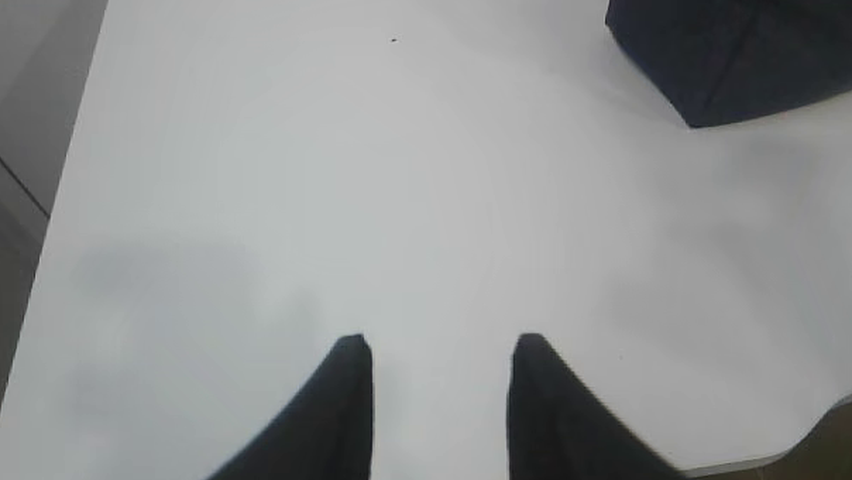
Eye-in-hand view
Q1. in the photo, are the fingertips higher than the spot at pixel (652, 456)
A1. Yes.

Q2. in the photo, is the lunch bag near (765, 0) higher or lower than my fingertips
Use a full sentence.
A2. The lunch bag near (765, 0) is higher in the photo.

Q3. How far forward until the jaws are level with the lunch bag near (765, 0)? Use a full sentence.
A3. The axial distance from the jaws to the lunch bag near (765, 0) is 294 mm.

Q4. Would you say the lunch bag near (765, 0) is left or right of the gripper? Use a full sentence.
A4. The side of the gripper that the lunch bag near (765, 0) is on is the right.

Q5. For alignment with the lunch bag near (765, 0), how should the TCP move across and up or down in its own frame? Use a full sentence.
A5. The alignment correction needed for the lunch bag near (765, 0) in the gripper's frame is 180 mm to the right and 38 mm up.

